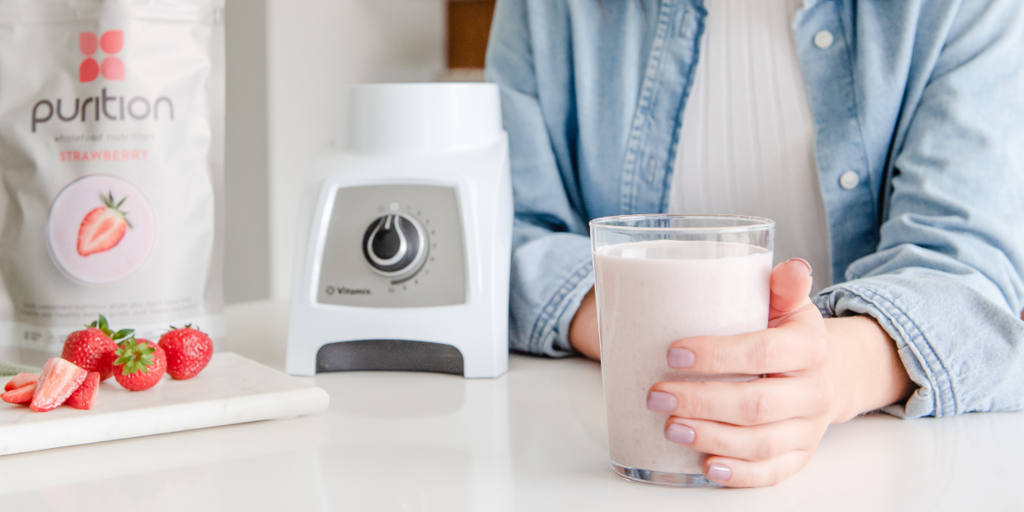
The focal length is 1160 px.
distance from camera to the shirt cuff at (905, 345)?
0.653 m or so.

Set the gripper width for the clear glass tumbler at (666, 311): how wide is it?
Something like 0.081 m.

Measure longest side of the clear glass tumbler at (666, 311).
It's 0.130 m long.

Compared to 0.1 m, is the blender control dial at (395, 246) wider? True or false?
false

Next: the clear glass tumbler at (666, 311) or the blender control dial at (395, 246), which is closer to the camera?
Going with the clear glass tumbler.

